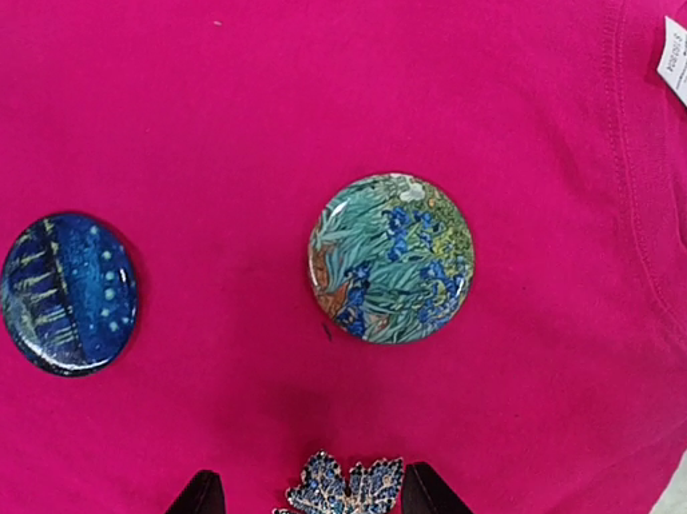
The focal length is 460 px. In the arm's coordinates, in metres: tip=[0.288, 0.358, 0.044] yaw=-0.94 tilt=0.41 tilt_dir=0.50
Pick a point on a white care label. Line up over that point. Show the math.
White care label: at (678, 71)
Spot straight below the gripper: (300, 435)
Gap right in the picture ~ 0.137 m
Gap up in the picture ~ 0.114 m
Picture right, in the arm's axes = (cos(yaw), sin(yaw)) = (cos(-0.94), sin(-0.94)) = (0.590, -0.808)
Picture up, in the arm's axes = (-sin(yaw), cos(yaw)) = (0.808, 0.590)
Move = gap right * picture right + gap up * picture up = 0.137 * (0.590, -0.808) + 0.114 * (0.808, 0.590) = (0.173, -0.043) m
New position = tip + move = (0.288, 0.358) + (0.173, -0.043) = (0.461, 0.315) m
Length of the move = sqrt(0.173**2 + (-0.043)**2) = 0.178 m
Lined up before the move (within 0.02 m)? 0.178 >= 0.02, so no
